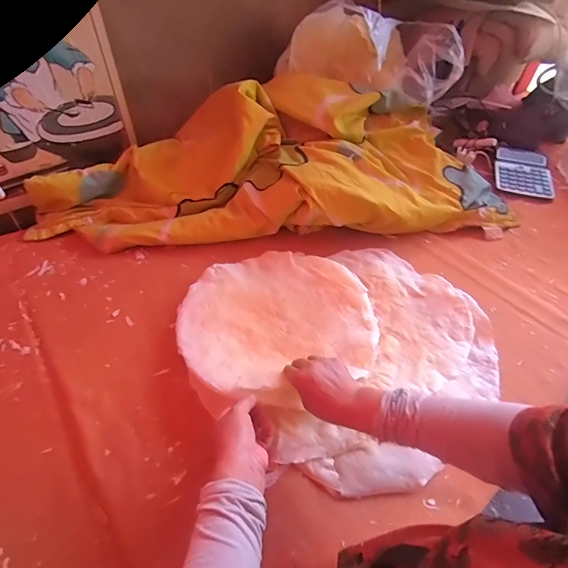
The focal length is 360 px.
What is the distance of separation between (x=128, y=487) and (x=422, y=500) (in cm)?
40.0

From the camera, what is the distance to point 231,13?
0.877m

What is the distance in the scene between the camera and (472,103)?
1126mm

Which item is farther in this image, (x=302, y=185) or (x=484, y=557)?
(x=302, y=185)

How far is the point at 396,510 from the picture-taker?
0.481 meters

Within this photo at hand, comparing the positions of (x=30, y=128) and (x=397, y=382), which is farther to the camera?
(x=30, y=128)

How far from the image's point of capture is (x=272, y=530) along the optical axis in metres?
0.467

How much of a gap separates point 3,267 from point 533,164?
140.5 cm

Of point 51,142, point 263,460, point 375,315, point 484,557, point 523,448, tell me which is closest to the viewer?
point 484,557

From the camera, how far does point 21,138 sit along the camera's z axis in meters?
0.795

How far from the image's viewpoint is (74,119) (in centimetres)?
84.0

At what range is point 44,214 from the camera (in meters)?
0.901

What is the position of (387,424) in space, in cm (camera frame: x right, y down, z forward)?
(12.1, 16.4, 42.1)

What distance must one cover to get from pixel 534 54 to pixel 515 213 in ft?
1.740

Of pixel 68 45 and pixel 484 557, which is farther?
pixel 68 45

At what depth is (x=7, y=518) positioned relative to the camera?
47.2 centimetres

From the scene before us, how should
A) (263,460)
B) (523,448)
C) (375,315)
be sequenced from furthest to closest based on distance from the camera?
1. (375,315)
2. (263,460)
3. (523,448)

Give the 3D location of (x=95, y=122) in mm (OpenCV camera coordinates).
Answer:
(-454, -388, 869)

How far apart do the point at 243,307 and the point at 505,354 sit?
1.594ft

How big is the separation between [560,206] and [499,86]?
52.0 centimetres

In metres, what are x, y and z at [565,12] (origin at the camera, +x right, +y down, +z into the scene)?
(0.937, -0.906, 1.204)

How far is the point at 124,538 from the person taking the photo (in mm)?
454

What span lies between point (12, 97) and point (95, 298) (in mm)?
459
